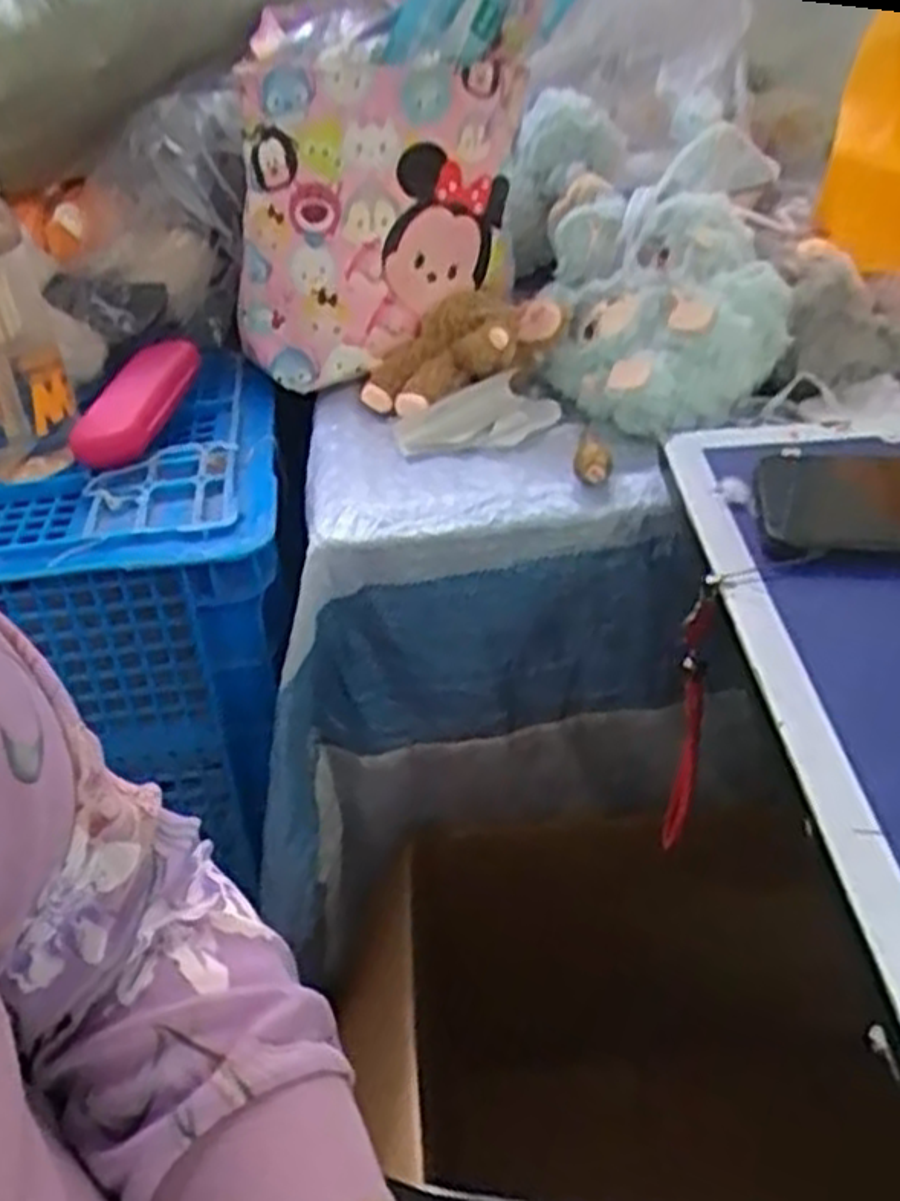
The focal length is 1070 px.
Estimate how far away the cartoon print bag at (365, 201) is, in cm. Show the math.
Edge pixels: (341, 55), (341, 383)
Real size ~ 21.9 cm
Size in pixels = 383 - 55 = 328 px
Depth = focal length * real size / size in pixels = 1070 * 21.9 / 328 = 71.4 cm
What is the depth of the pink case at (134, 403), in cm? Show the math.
Edge pixels: (192, 342), (85, 466)
Real size ~ 11.0 cm
Size in pixels = sqrt((192 - 85)**2 + (466 - 342)**2) = 164 px
Depth = focal length * real size / size in pixels = 1070 * 11.0 / 164 = 71.8 cm
